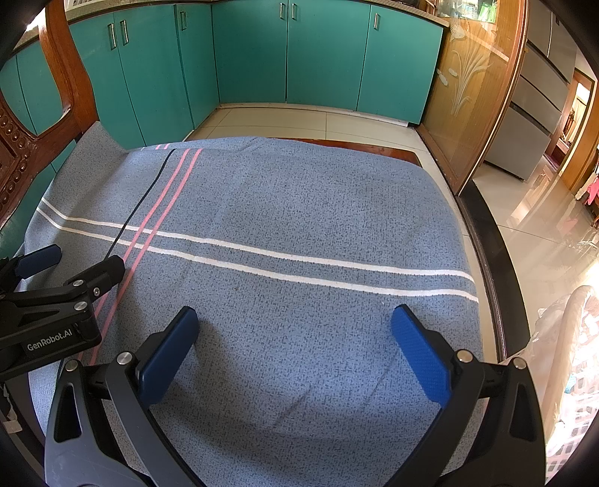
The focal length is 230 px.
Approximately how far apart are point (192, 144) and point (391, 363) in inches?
9.45

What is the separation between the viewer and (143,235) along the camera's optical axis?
145 mm

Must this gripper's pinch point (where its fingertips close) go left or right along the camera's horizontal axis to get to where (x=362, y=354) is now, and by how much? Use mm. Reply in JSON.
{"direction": "right", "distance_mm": 31}

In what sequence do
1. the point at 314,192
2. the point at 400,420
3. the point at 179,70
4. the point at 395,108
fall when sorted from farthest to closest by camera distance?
the point at 395,108
the point at 179,70
the point at 314,192
the point at 400,420

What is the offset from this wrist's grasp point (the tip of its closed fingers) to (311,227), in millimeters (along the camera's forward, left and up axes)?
(17, -8, 45)

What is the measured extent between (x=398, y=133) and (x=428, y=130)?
0.635 ft

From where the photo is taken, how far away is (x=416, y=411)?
0.263ft

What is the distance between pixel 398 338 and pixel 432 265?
0.179 ft

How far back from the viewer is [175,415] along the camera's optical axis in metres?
0.079

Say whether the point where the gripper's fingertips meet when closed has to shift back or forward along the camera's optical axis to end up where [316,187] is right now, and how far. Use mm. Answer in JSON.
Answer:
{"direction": "forward", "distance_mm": 31}

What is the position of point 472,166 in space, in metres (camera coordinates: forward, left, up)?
(0.724, -0.741, 0.319)

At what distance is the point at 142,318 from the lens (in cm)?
11.0

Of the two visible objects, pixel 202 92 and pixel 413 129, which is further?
pixel 413 129

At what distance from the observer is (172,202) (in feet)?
0.535

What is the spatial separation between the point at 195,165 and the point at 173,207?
0.149ft

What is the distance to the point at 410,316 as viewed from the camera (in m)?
0.093

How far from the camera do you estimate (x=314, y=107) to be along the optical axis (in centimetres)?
123.4

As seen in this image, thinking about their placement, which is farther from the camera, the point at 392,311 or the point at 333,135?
the point at 333,135

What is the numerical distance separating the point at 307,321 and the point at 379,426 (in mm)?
67

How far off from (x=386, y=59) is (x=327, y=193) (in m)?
1.303

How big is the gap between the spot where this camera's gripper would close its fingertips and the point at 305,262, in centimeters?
2.5

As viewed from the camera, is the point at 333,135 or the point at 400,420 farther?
the point at 333,135

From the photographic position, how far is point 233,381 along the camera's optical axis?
0.306ft

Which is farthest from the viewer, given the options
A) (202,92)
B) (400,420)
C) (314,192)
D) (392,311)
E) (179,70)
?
(202,92)

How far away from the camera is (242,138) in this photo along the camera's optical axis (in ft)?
0.668

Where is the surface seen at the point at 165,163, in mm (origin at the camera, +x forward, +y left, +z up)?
(185, 125, 75)

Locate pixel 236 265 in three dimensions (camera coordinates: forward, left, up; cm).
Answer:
(13.2, 3.6, -1.3)
